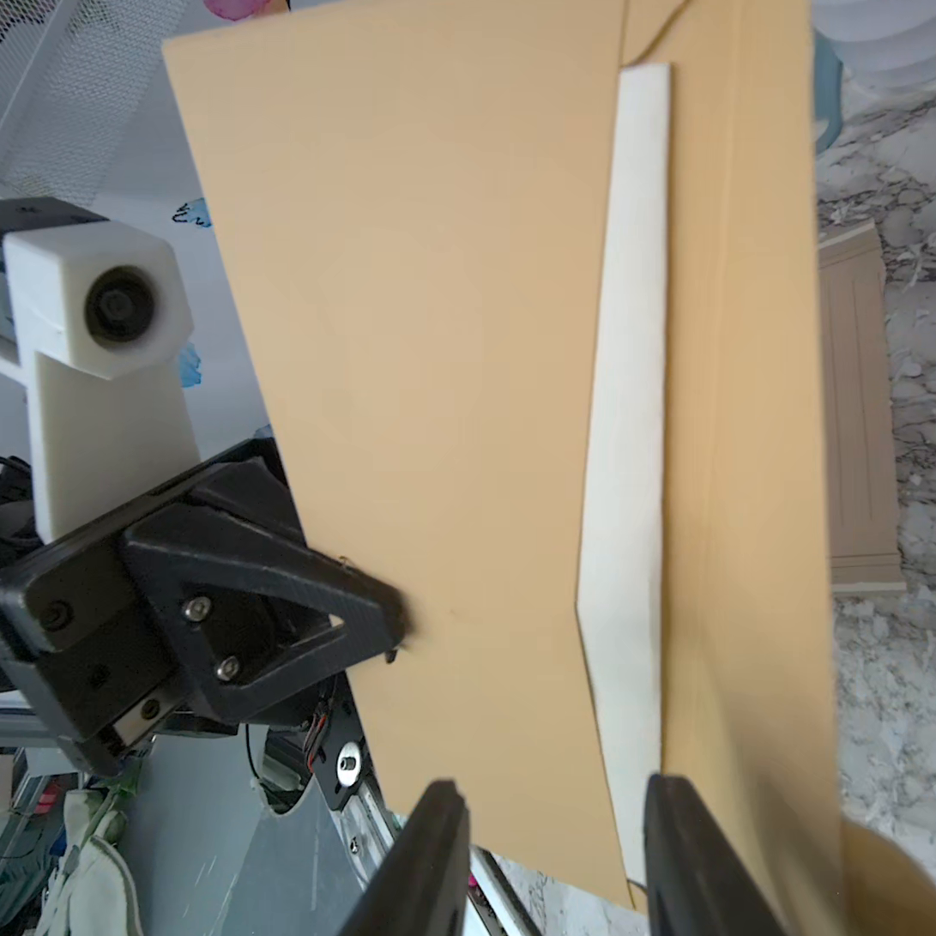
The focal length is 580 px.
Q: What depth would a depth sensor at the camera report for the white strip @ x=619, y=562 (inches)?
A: 5 inches.
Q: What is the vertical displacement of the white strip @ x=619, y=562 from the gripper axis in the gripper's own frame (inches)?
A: 1 inch up.
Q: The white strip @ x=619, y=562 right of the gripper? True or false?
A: True.
